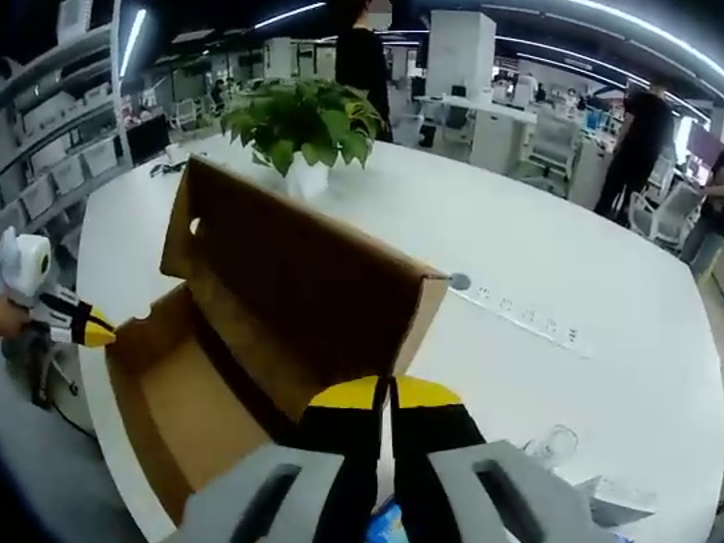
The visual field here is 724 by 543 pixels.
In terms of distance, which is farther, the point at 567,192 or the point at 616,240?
the point at 567,192

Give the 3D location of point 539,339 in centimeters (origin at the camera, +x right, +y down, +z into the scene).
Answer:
(25.5, 10.4, 34.2)

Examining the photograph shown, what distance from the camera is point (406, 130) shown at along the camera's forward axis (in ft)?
9.94

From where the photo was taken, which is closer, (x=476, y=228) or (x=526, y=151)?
(x=476, y=228)

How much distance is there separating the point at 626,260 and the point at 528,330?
1.427ft

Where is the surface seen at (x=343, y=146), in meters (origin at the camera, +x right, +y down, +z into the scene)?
(-0.044, -0.273, 0.572)

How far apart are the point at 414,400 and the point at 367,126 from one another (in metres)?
0.64

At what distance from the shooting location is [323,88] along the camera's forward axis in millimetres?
504

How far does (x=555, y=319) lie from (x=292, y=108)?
0.62 metres

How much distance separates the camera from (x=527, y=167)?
8.226 feet

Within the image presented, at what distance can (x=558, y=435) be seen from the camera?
0.14 meters

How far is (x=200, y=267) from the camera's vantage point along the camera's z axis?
0.29 m

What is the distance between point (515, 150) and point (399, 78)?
3492 millimetres

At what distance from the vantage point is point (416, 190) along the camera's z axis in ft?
2.33

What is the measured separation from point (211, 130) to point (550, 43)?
701.7 cm

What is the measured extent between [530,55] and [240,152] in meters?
6.07

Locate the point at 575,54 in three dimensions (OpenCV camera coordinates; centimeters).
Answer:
(412.8, -425.7, 301.2)

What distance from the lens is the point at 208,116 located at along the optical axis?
4821 millimetres

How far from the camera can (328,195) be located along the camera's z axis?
0.68m

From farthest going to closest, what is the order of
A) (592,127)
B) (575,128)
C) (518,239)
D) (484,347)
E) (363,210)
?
1. (592,127)
2. (575,128)
3. (363,210)
4. (518,239)
5. (484,347)

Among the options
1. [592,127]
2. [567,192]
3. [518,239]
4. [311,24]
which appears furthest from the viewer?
[311,24]

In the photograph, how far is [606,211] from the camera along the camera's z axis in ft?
5.79

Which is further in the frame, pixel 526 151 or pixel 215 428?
pixel 526 151
